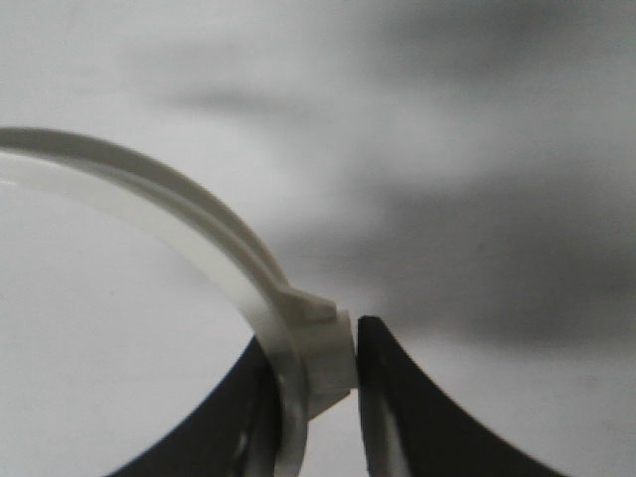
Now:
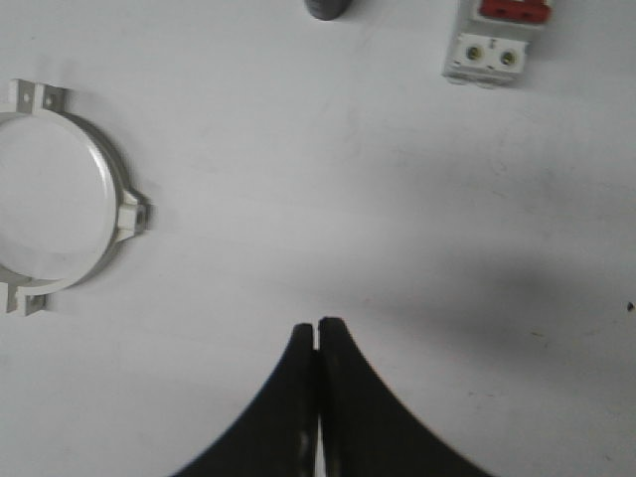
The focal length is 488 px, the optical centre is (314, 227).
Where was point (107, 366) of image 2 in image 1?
[93, 433]
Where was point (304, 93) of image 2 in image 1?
out of view
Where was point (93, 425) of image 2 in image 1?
out of view
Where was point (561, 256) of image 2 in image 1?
out of view
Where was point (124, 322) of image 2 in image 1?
[90, 369]
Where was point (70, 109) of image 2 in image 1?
out of view
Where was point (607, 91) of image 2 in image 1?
out of view
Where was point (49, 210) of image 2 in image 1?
out of view
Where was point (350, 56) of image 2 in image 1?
out of view
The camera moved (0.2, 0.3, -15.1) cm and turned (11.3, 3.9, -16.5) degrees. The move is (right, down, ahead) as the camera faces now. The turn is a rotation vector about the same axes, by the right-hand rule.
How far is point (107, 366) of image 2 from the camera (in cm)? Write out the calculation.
In image 1: (93, 433)
Lens distortion: small
Corrected for the turn = (93, 433) rotated by (-11.3, -3.9, 16.5) degrees = (-45, 478)
Parallax in x = -45 − 107 = -152 px
Pixels from centre = -45 − 314 = -359 px
Depth = (focal length × move right − pixels from centre × move ahead) / parallax = (488 × 0.2 − (-359) × (-15.1)) / (-152) = (97.6 − 5420.9) / (-152) = -5323.3 / (-152) = 35.0 cm
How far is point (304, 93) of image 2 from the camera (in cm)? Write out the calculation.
In image 1: out of view, so can't triangulate
Depth ≈ 31.0 cm
